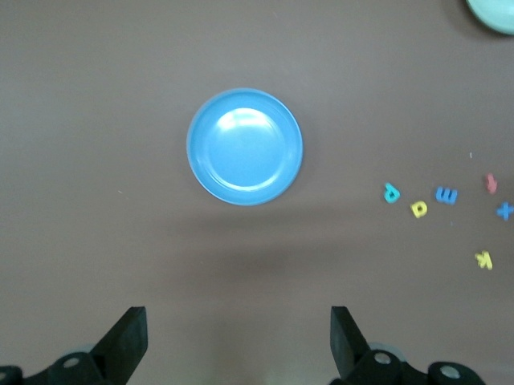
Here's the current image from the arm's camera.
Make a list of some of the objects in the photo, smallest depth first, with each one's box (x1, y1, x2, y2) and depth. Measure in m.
- blue plate: [187, 88, 303, 205], 0.549 m
- blue letter: [435, 187, 458, 205], 0.557 m
- blue letter: [384, 183, 401, 204], 0.560 m
- yellow letter: [410, 201, 427, 218], 0.565 m
- yellow letter: [475, 250, 492, 270], 0.578 m

